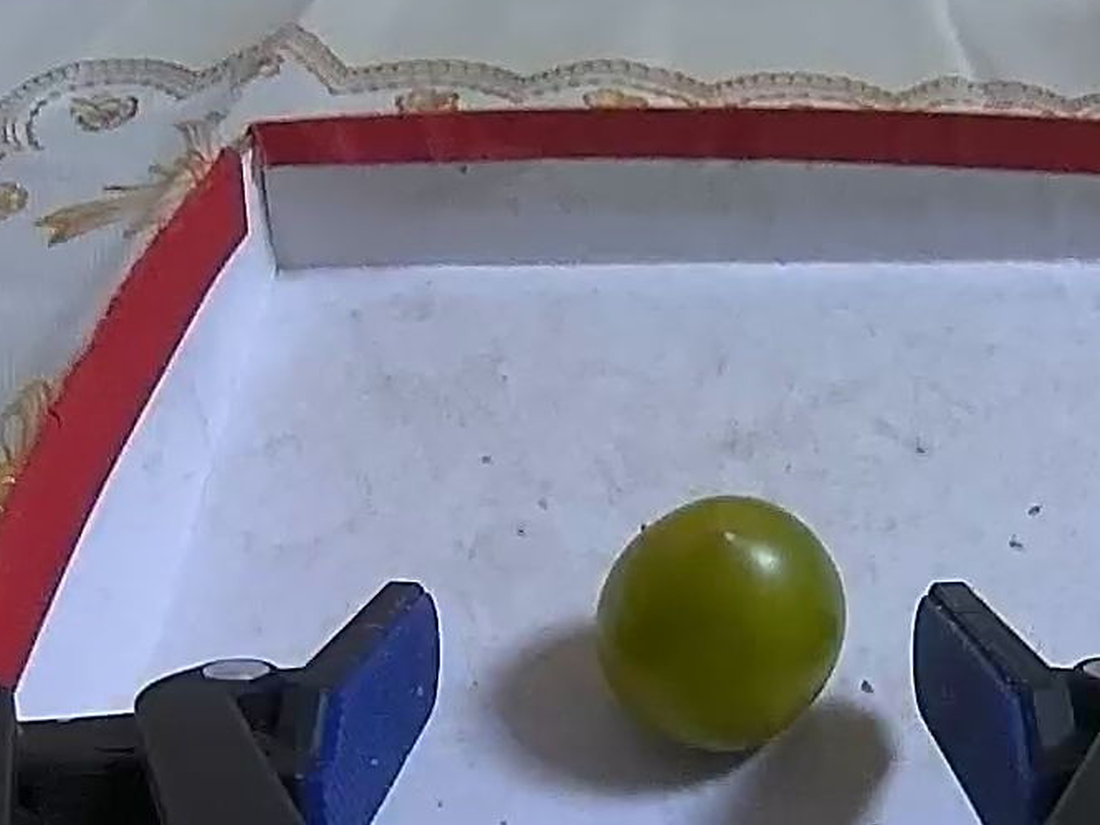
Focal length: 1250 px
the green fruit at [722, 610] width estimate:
3.4 cm
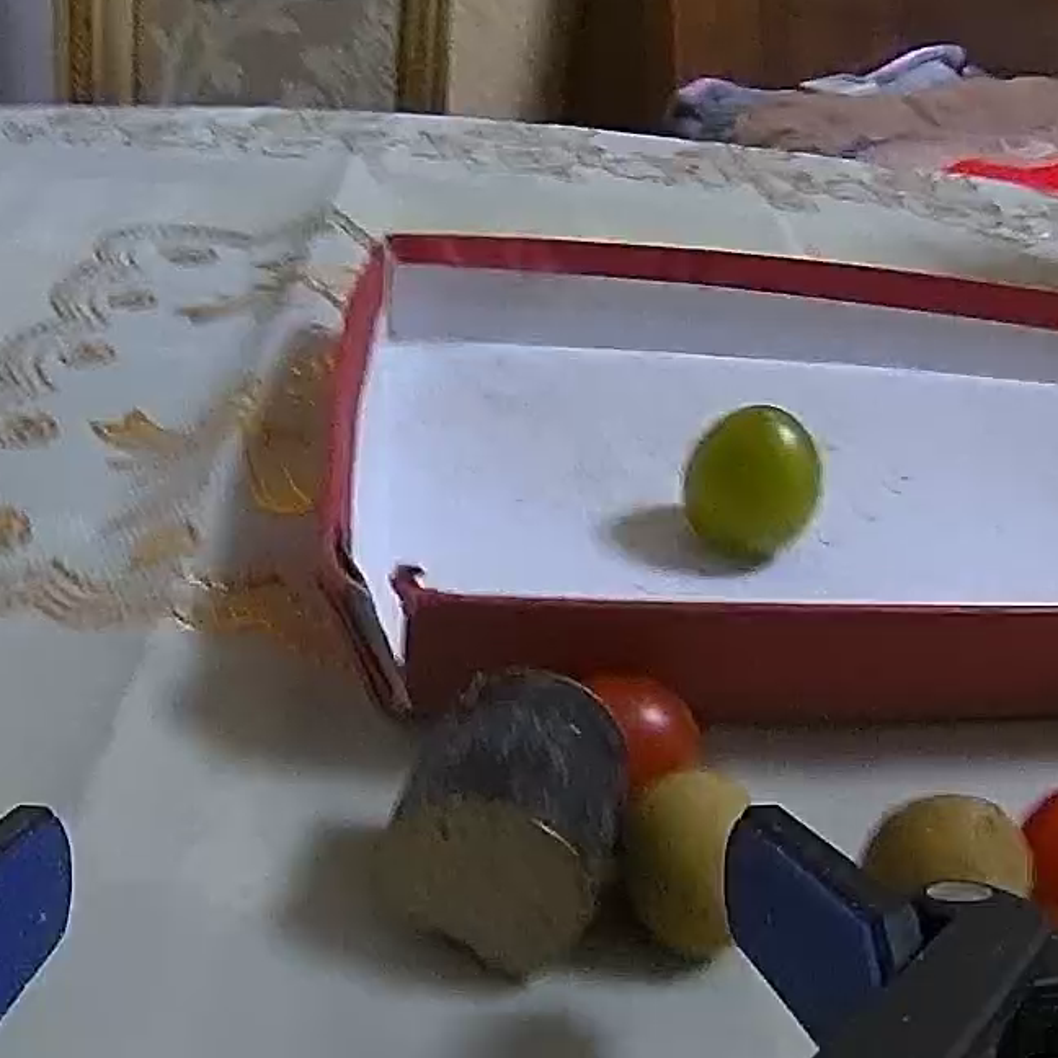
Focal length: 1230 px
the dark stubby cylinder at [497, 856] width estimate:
3.2 cm
